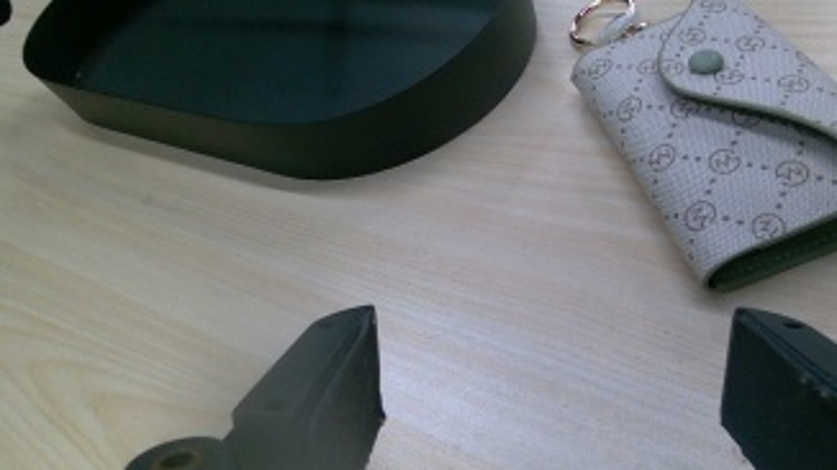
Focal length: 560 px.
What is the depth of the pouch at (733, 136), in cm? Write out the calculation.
True size ≈ 6.0 cm
Edge pixels: (648, 191), (828, 77)
Size in pixels = √((828 − 648)² + (191 − 77)²) = 213 px
Distance from the camera = focal length × true size / size in pixels = 560 × 6.0 / 213 = 15.8 cm
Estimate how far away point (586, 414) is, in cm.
14.9
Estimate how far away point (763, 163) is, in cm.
15.2
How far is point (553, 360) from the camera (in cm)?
16.0
